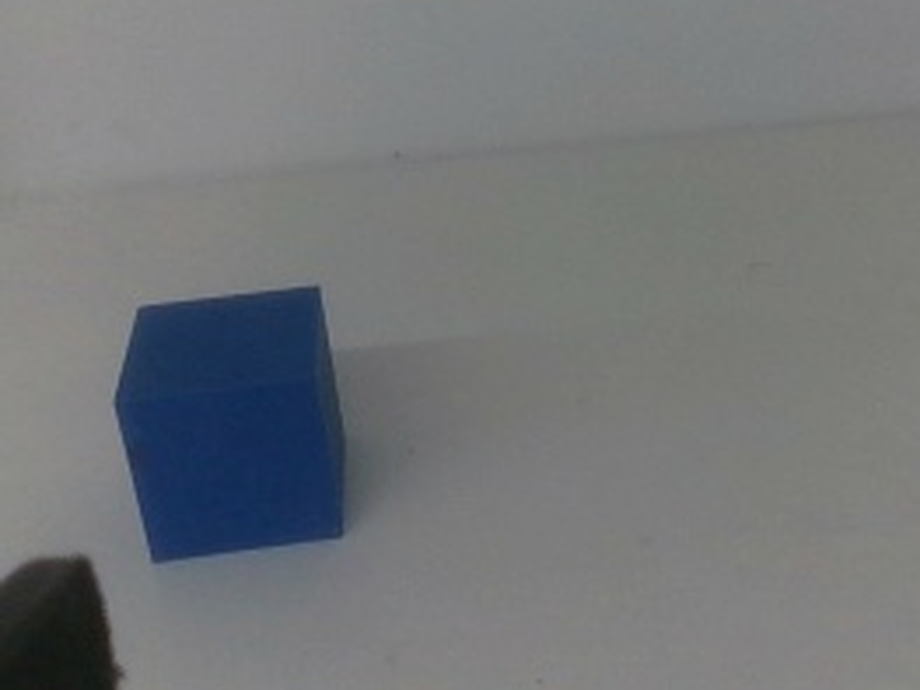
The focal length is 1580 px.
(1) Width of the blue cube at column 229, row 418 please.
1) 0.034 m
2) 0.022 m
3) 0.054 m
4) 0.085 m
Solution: 3
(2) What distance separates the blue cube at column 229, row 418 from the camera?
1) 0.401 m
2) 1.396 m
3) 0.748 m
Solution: 1
